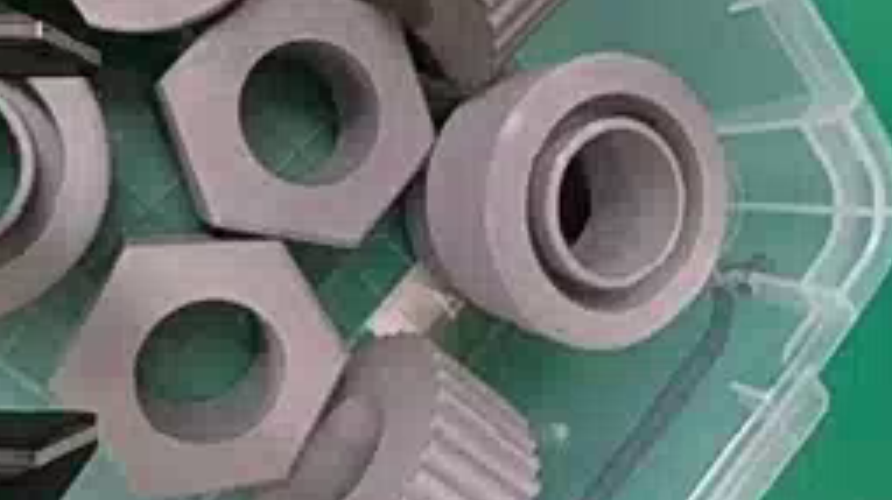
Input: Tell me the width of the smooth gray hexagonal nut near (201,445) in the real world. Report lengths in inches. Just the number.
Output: 3.2
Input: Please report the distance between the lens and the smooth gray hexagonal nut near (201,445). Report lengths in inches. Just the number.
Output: 10.0
